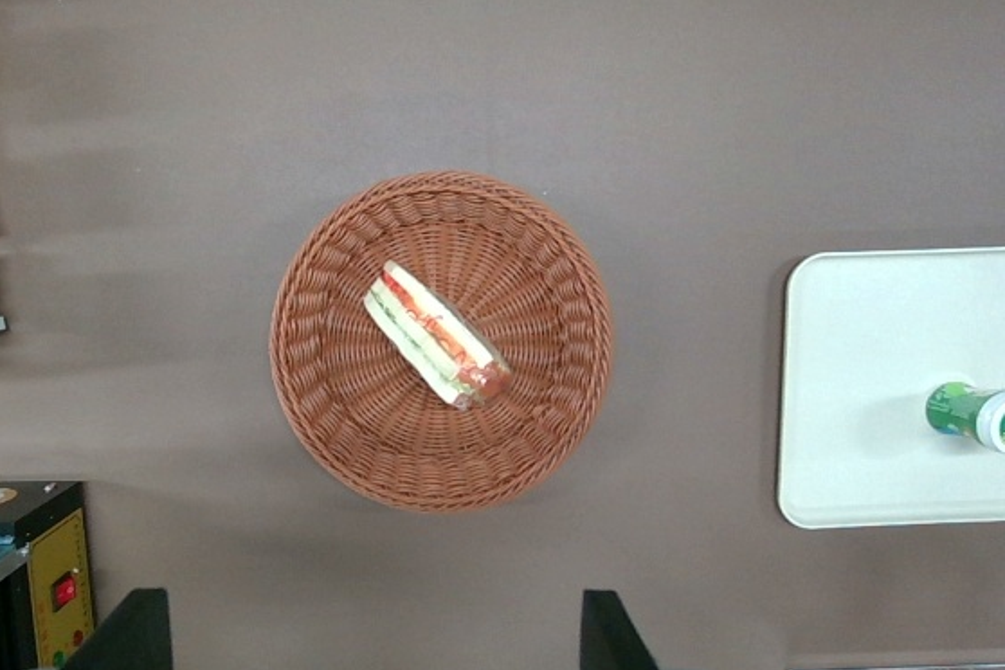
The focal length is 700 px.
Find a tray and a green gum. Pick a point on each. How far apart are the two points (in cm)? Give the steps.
Tray: pixel (861, 350), depth ≈ 63.2 cm
Green gum: pixel (969, 411), depth ≈ 58.6 cm
Difference in the image plane ≈ 8.3 cm
Depth difference = 63.2 − 58.6 = 4.6 cm
Distance = √(difference in the image plane² + depth difference²) = √(8.3² + 4.6²) = 9.5 cm
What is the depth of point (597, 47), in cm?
59.0
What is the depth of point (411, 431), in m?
0.625
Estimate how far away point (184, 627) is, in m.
0.670
